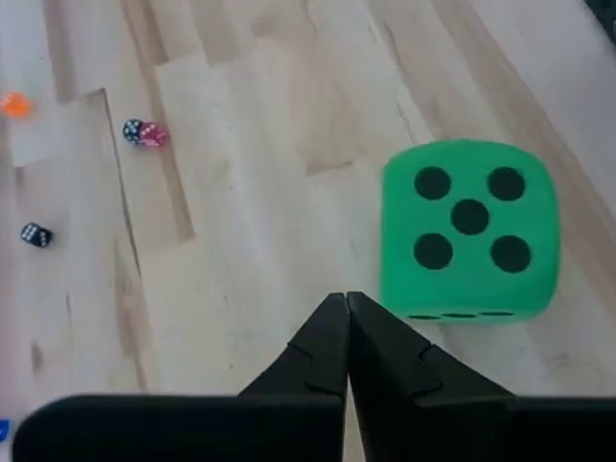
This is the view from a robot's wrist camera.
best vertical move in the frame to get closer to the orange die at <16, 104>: up
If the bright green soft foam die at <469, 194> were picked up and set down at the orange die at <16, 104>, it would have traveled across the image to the left.
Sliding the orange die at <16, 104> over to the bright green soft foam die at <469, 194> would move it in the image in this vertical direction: down.
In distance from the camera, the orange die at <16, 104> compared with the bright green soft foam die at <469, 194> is farther.
